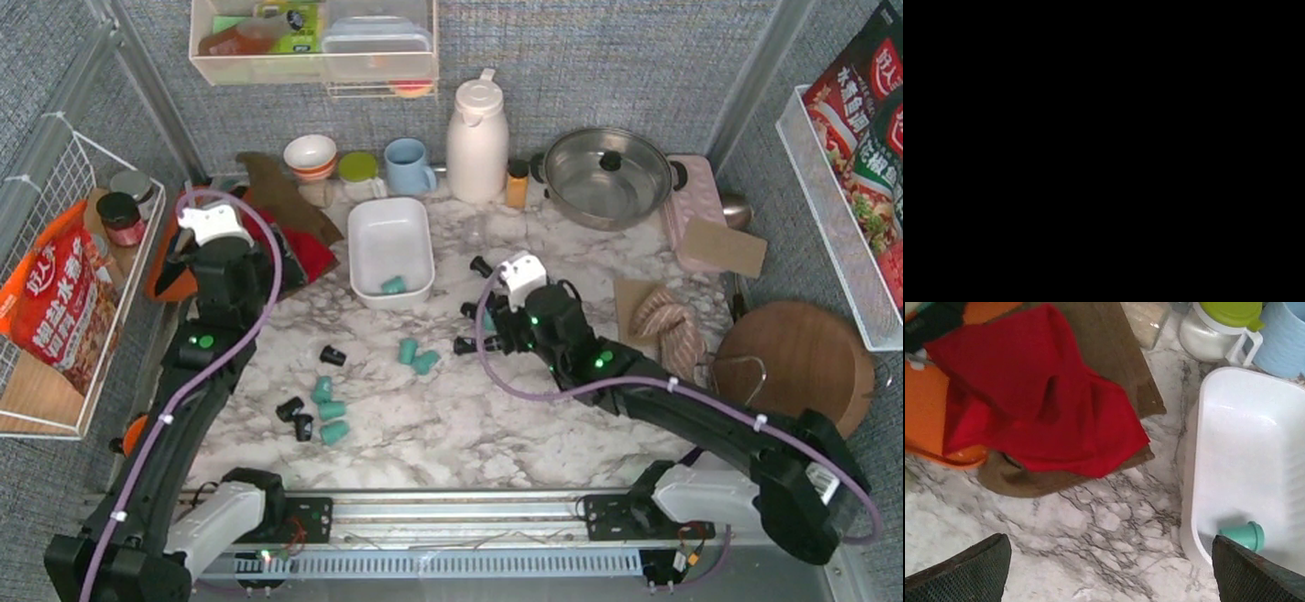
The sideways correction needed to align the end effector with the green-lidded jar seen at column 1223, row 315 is 13.9 centimetres right.
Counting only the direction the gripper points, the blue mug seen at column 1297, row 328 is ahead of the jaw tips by 35.8 centimetres.
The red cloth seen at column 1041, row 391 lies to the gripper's left.
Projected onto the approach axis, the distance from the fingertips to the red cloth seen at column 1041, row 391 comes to 15.5 centimetres.
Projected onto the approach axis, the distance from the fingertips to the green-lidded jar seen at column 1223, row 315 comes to 35.8 centimetres.
